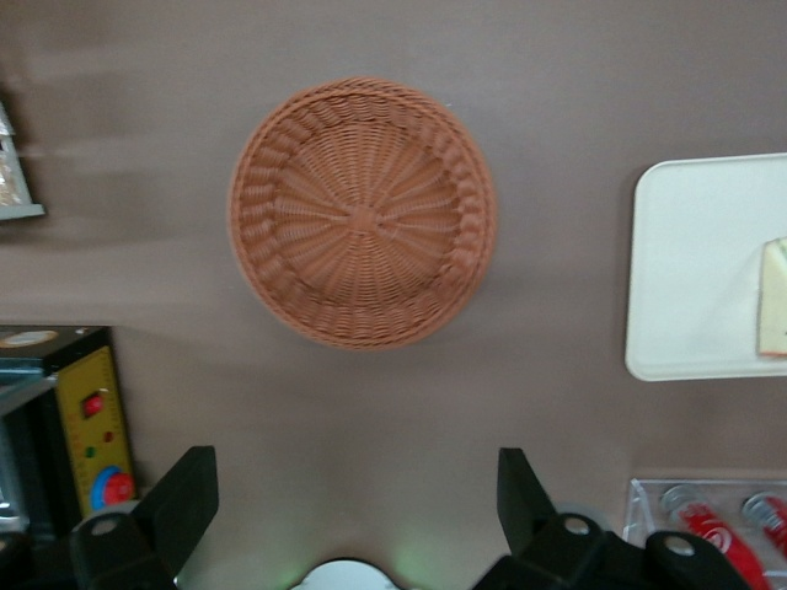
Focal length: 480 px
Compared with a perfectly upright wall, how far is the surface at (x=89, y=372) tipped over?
1 degree.
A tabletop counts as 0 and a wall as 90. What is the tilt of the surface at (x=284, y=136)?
59 degrees.
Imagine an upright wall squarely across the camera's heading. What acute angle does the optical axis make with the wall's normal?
76 degrees.
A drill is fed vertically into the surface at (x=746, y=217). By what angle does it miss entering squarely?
0 degrees.
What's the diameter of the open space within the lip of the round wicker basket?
276 millimeters.
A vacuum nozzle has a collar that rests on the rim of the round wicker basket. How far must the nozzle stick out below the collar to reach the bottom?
50 millimeters.
